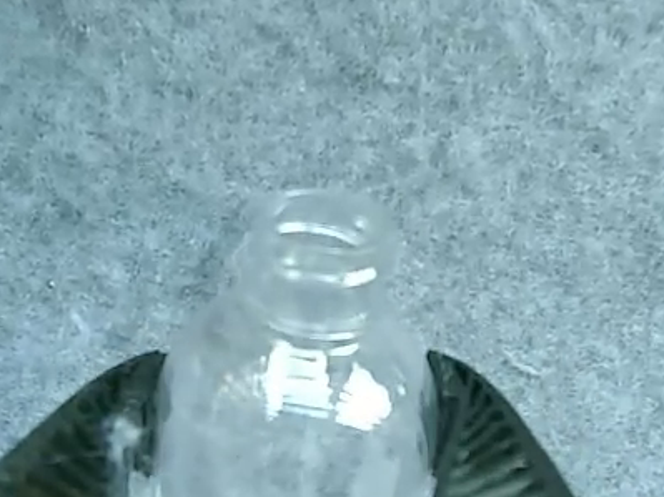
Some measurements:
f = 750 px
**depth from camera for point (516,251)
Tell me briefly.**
253mm or so.

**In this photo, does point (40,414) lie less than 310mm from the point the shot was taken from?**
yes

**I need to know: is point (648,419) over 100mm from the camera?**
yes

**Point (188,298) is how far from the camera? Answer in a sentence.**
I'd say 236mm.

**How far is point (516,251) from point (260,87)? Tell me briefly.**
Just about 100mm.

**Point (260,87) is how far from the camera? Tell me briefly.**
Around 227mm.

